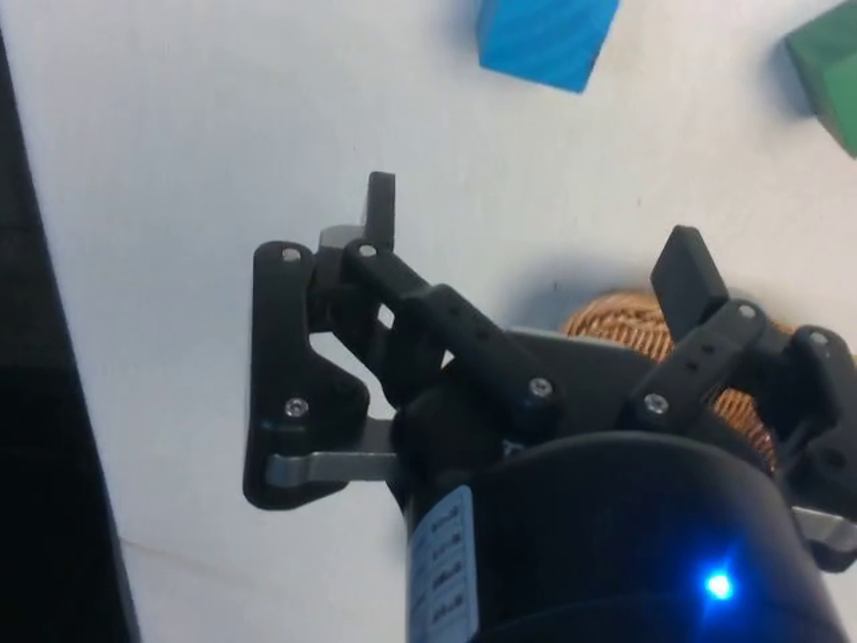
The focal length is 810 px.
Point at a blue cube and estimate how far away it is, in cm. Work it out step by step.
Location: (540, 40)
Endpoints: (480, 46), (601, 46)
Span in pixels = 601 - 480 = 121 px
Real span ≈ 5.1 cm
Distance = focal length * real span / span in pixels = 810 * 5.1 / 121 = 34.1 cm
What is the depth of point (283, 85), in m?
0.412
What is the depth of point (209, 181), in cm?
44.5
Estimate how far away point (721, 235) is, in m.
0.463
